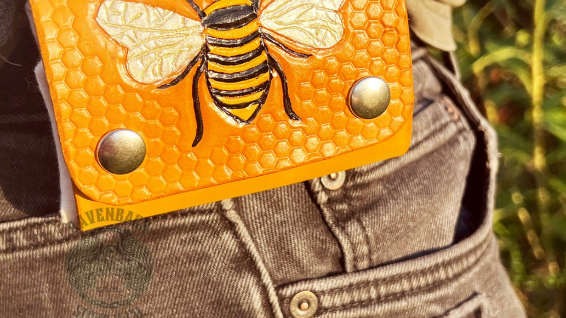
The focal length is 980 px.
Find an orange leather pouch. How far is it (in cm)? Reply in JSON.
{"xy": [222, 45], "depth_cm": 30.0}
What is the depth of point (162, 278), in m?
0.306
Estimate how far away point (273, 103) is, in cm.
30.6
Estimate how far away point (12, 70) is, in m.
0.319
